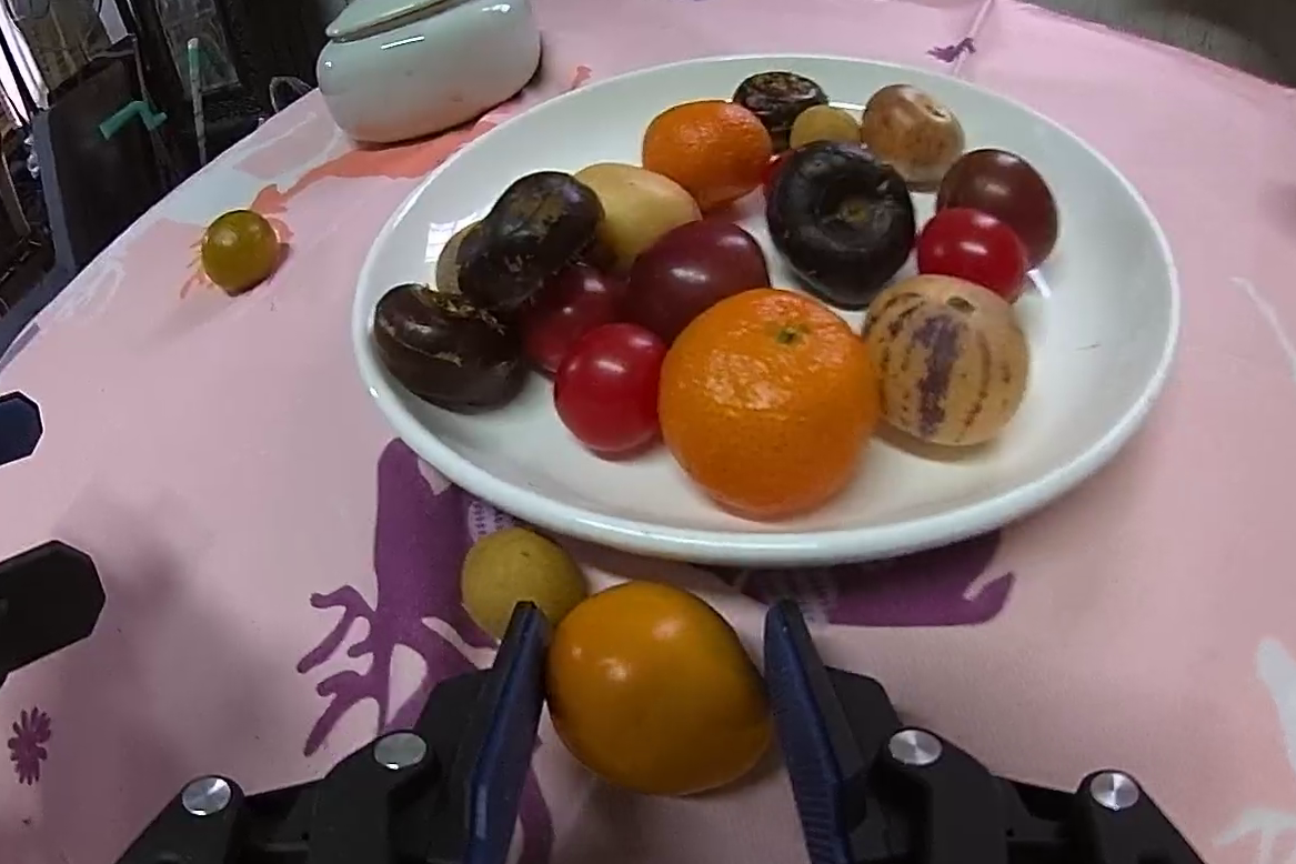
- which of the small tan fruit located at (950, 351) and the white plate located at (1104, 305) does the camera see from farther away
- The white plate.
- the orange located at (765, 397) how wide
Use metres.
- Roughly 0.045 metres.
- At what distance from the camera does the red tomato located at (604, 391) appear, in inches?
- Roughly 6.1 inches.
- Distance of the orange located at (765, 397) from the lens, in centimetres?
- Roughly 12.8 centimetres.
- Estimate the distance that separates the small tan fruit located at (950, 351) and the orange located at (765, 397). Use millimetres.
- Roughly 42 millimetres.
